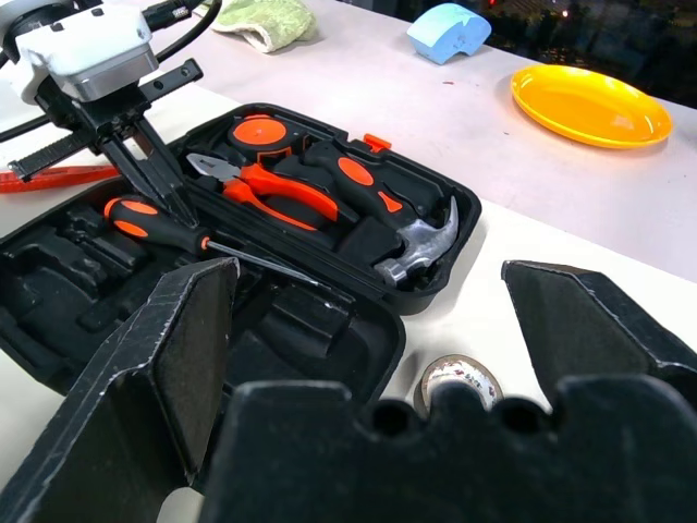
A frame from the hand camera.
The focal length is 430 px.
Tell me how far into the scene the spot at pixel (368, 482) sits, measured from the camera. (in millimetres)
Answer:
42 millimetres
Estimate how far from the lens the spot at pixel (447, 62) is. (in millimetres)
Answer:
587 millimetres
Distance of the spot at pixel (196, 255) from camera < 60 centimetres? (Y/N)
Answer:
Y
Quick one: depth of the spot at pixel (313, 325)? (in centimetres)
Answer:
25.5 centimetres
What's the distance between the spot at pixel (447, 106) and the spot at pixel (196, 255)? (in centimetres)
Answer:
35.4 centimetres
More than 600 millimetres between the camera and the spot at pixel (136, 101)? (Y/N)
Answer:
N
